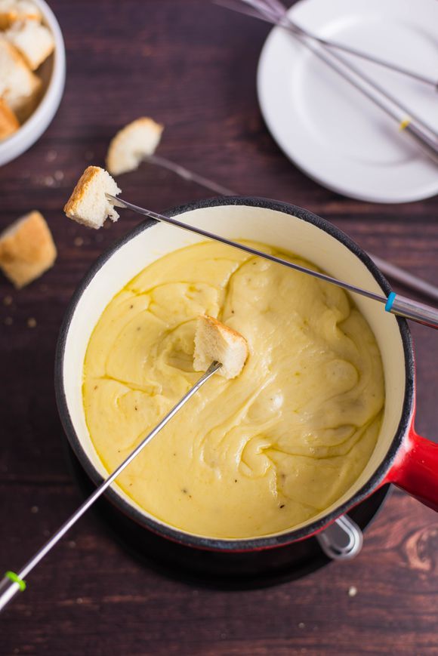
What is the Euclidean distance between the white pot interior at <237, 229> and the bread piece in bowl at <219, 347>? Roughly 7.9 cm.
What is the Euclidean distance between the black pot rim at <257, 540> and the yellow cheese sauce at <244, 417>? Roughly 8.1 cm.
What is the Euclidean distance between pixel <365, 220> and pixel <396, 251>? Roughly 3.0 cm.
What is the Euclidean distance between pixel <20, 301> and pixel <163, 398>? Roughly 19.2 cm.
